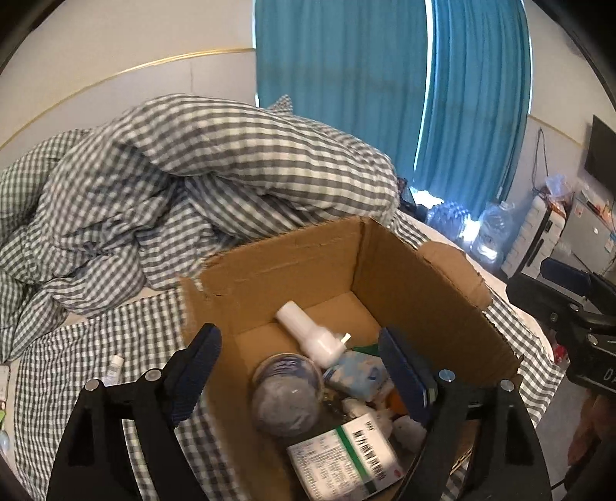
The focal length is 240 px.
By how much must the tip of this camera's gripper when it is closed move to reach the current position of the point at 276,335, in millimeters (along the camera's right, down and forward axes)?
(-33, 71, 212)

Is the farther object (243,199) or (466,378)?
(243,199)

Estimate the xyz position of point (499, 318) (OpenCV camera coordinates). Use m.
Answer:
(0.370, 0.100, 0.314)

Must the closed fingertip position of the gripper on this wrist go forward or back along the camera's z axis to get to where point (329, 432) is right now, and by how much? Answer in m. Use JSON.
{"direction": "forward", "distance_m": 0.031}

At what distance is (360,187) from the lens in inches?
11.75

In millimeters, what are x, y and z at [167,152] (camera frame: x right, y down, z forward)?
(-183, -154, 268)

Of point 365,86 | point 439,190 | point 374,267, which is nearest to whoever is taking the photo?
point 374,267

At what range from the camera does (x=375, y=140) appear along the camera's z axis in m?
1.65

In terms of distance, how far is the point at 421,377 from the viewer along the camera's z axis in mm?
73

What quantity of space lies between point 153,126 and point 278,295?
11.85 inches

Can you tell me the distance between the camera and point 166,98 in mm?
235

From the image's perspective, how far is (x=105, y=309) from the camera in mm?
358

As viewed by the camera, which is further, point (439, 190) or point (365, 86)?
point (439, 190)

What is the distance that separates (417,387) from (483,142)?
7.213ft

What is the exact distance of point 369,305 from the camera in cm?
36.4

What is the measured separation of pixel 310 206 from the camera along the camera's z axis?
0.29 m

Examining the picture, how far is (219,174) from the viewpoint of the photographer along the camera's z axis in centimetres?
29.2

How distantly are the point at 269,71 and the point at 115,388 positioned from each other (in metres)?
1.44

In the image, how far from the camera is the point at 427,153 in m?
1.86

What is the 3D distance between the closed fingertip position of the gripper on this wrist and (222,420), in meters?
0.10

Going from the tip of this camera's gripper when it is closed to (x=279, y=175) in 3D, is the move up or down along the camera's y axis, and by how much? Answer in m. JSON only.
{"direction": "up", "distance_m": 0.140}

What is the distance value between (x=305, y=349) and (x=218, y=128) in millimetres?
302

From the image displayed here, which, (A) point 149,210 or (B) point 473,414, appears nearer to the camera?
(B) point 473,414

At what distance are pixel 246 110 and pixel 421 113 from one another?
7.063 ft

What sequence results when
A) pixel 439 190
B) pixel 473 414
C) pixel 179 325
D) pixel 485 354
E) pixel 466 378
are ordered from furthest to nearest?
pixel 439 190, pixel 179 325, pixel 466 378, pixel 485 354, pixel 473 414

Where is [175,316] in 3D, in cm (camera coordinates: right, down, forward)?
(-21.5, 9.1, 36.8)

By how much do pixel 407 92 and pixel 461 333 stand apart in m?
2.07
